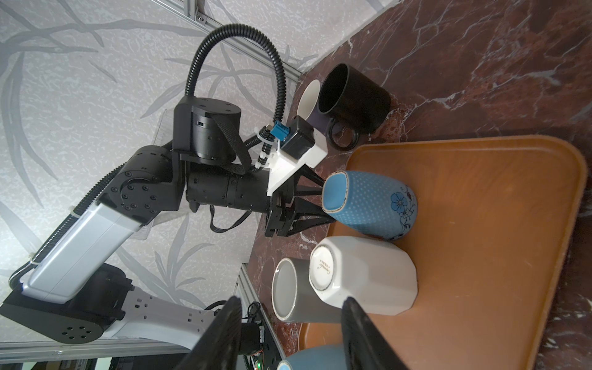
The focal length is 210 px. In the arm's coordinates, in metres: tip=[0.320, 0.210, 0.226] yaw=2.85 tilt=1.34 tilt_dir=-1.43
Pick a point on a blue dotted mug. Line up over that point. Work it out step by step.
Blue dotted mug: pixel (368, 205)
Where the gripper would land: (497, 321)
Gap right in the picture ≈ -0.044 m
Gap up in the picture ≈ 0.110 m
Picture right, in the arm's axes = (cos(yaw), sin(yaw)) = (cos(2.85), sin(2.85)) = (-0.958, 0.287)
Picture up, in the arm's axes = (-sin(yaw), cos(yaw)) = (-0.287, -0.958)
Move = gap right × picture right + gap up × picture up = -0.044 × (-0.958, 0.287) + 0.110 × (-0.287, -0.958) = (0.011, -0.118) m
New position = tip + move = (0.320, 0.210) + (0.011, -0.118) = (0.331, 0.092) m
Length of the move = √(0.011² + (-0.118)²) = 0.119 m
Lined up before the move (within 0.02 m)? 0.119 ≥ 0.02, so no
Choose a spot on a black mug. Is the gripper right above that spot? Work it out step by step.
Black mug: pixel (353, 99)
Where the gripper would land: (497, 321)
Gap right in the picture ≈ -0.024 m
Gap up in the picture ≈ 0.280 m
Picture right, in the arm's axes = (cos(yaw), sin(yaw)) = (cos(2.85), sin(2.85)) = (-0.958, 0.287)
Picture up, in the arm's axes = (-sin(yaw), cos(yaw)) = (-0.287, -0.958)
Move = gap right × picture right + gap up × picture up = -0.024 × (-0.958, 0.287) + 0.280 × (-0.287, -0.958) = (-0.057, -0.275) m
New position = tip + move = (0.320, 0.210) + (-0.057, -0.275) = (0.263, -0.065) m
Length of the move = √((-0.057)² + (-0.275)²) = 0.281 m
Lined up (within 0.02 m)? 0.281 ≥ 0.02, so no
